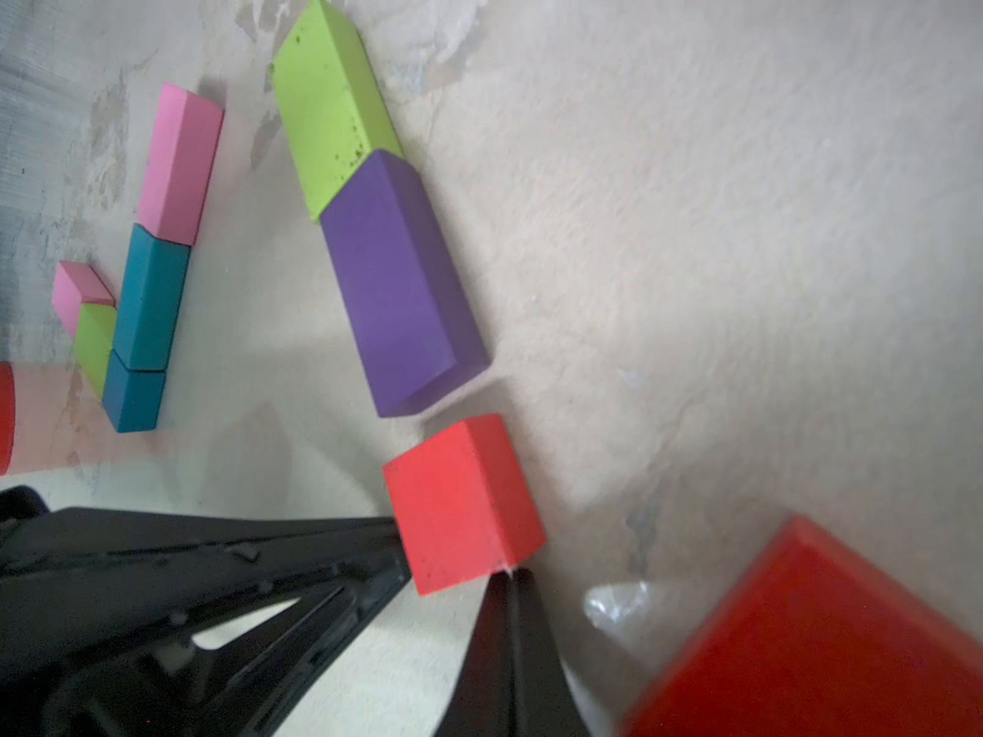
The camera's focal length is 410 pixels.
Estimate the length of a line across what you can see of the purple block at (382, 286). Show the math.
Physical span ~ 3.1 cm
Edges: (344, 301), (451, 261)
Span in the image = sqrt((451 - 344)**2 + (301 - 261)**2) = 114 px
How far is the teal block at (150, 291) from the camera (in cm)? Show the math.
Physical span ~ 6.0 cm
Edges: (135, 370), (161, 240)
Span in the image = sqrt((161 - 135)**2 + (370 - 240)**2) = 133 px
Depth = focal length * physical span / span in the image = 410 * 6.0 / 133 = 18.5 cm
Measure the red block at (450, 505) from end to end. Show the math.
Physical span ~ 3.4 cm
Edges: (397, 521), (525, 483)
Span in the image = sqrt((525 - 397)**2 + (521 - 483)**2) = 134 px
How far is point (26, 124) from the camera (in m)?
0.40
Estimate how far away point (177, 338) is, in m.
0.20
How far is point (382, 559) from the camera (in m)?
0.12
